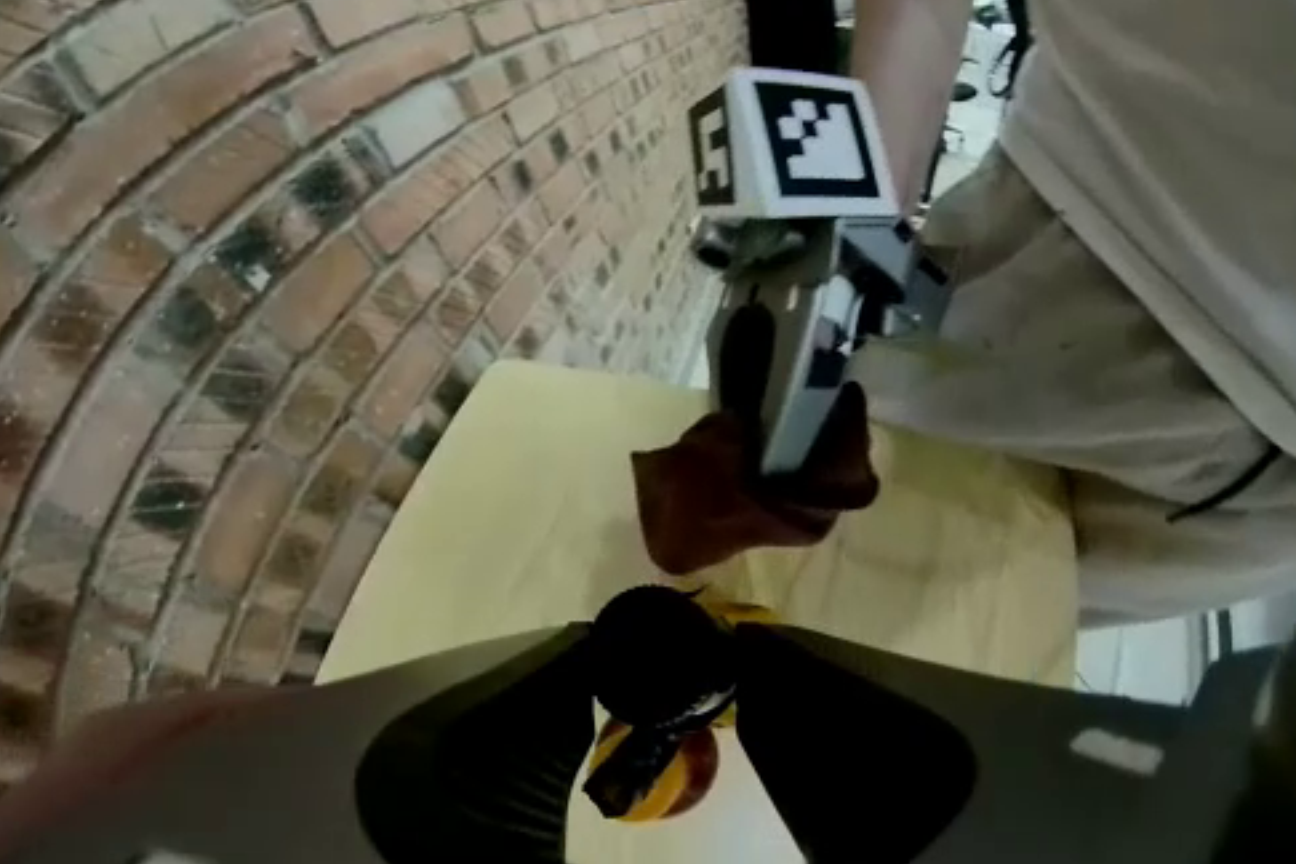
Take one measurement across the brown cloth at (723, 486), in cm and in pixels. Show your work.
Real size ≈ 12.6 cm
Endpoints: (639, 506), (868, 454)
Size in the image = √((868 - 639)² + (506 - 454)²) = 235 px
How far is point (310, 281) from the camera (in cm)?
25.0
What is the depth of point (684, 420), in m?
0.374
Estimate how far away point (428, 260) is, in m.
0.356
